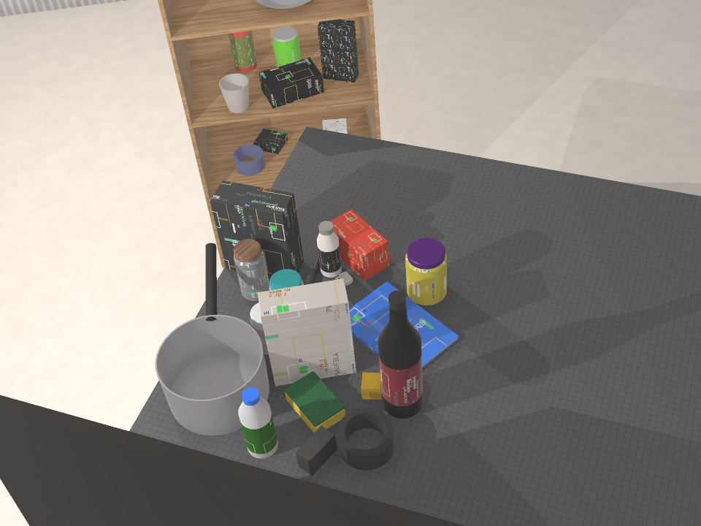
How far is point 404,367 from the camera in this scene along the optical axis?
1.739 metres

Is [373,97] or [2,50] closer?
[373,97]

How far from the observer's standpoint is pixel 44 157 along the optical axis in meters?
3.642

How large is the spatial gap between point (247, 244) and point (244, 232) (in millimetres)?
41

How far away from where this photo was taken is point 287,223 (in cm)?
199.4

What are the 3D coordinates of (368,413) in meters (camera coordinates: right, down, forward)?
(0.032, 0.272, 1.810)

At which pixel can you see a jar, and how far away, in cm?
(250, 269), 199.9 cm

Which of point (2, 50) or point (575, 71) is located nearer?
point (575, 71)

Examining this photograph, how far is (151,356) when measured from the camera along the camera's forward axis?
297.6 cm

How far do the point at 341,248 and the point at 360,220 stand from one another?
0.071 meters

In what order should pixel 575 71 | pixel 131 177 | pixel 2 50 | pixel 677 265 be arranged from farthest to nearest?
pixel 2 50 → pixel 575 71 → pixel 131 177 → pixel 677 265

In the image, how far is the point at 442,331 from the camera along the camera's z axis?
1.976 m

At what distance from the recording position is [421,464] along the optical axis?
1786 mm

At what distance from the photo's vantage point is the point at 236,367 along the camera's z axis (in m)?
1.957

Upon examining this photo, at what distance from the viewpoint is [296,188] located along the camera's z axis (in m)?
2.303

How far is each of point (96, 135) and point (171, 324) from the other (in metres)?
1.012

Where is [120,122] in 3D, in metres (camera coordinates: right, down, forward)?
(-0.867, -0.529, 3.752)

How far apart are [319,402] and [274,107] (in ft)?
3.885
